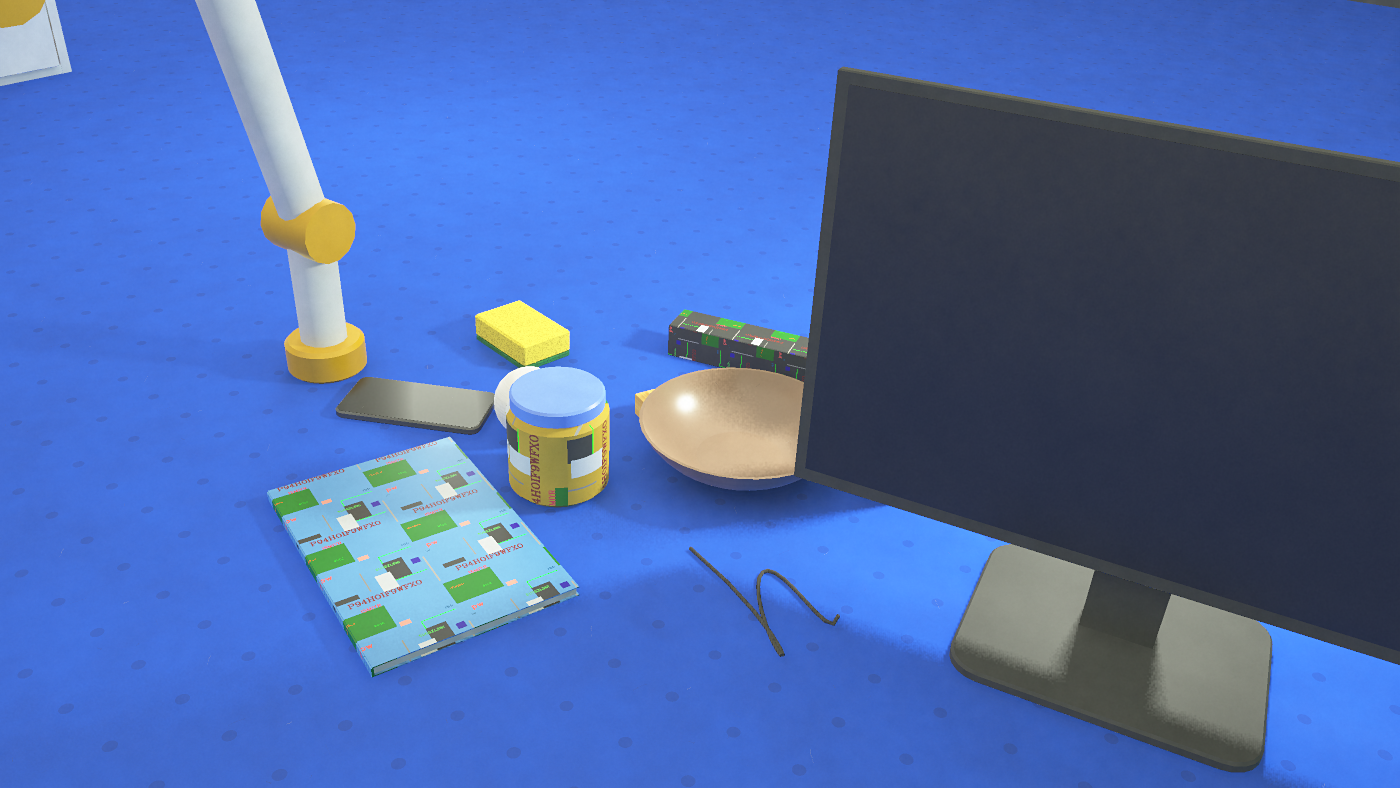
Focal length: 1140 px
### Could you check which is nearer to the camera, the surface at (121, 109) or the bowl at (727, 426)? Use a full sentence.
Checking the surface at (121, 109) against the bowl at (727, 426), the one with less depth is the bowl at (727, 426).

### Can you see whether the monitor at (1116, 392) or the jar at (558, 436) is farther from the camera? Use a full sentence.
When the monitor at (1116, 392) and the jar at (558, 436) are compared by camera distance, the farther is the jar.

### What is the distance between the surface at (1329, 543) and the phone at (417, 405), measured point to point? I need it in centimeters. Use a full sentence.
Going straight from the surface at (1329, 543) to the phone at (417, 405) covers 78.2 cm.

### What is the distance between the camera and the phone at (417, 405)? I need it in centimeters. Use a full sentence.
Along the camera's viewing axis, the phone at (417, 405) is 111.0 cm out.

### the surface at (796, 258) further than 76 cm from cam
Yes.

